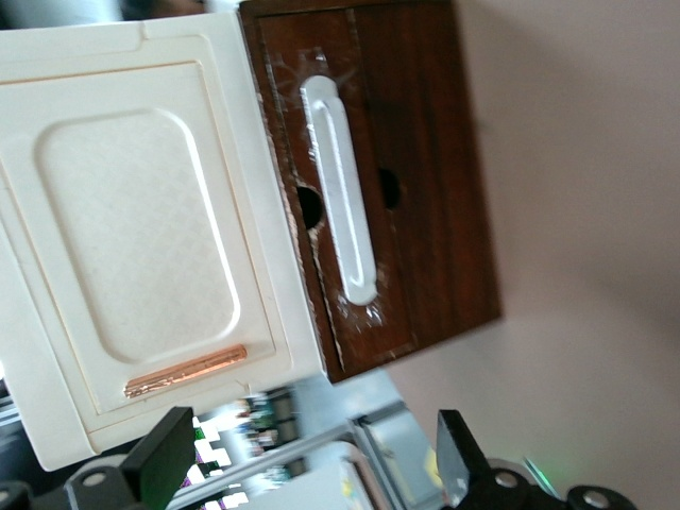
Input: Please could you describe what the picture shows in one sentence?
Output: A cream panel with a copper-coloured strip sits next to a dark brown wooden object with a white bar handle and round holes, with black gripper jaws at the bottom edge.
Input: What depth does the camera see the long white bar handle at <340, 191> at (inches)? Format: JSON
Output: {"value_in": 15}
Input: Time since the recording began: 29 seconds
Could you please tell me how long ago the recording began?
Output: 29 seconds ago
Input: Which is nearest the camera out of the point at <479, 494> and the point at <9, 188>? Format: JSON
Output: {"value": "point at <479, 494>"}
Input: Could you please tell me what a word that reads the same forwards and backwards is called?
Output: A palindrome
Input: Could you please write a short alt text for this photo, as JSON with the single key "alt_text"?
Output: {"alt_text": "Tilted close view of a cream panel beside a dark brown wooden piece with a pale bar attached"}
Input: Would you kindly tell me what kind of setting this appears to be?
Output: Indoors, against a plain pale background
